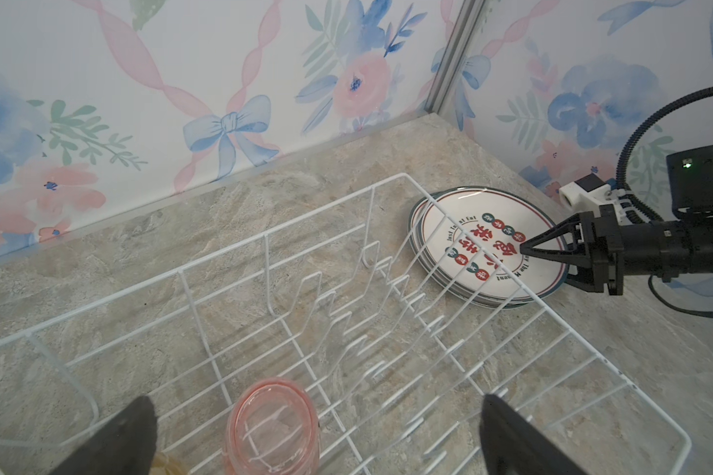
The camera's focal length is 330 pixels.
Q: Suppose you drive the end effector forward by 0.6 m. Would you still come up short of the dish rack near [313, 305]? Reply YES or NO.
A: NO
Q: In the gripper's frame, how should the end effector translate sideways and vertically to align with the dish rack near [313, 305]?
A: Shift 0.001 m to the left and 0.181 m down.
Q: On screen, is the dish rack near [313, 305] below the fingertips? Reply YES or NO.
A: NO.
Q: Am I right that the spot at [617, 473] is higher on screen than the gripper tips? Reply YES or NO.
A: NO.
